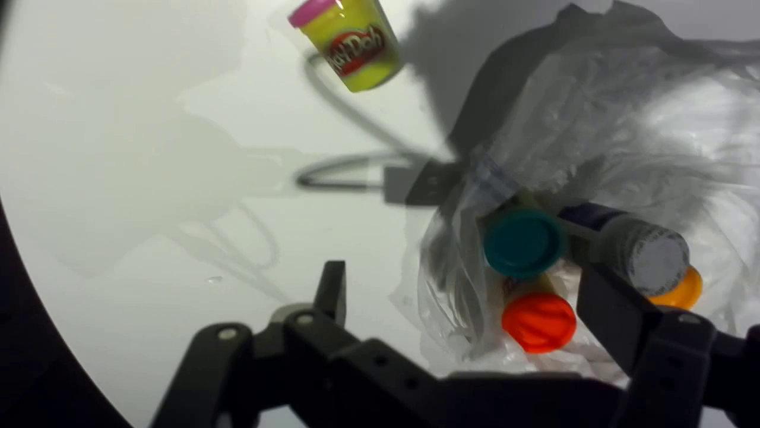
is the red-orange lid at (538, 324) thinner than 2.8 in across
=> Yes
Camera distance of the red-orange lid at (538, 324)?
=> 12.2 in
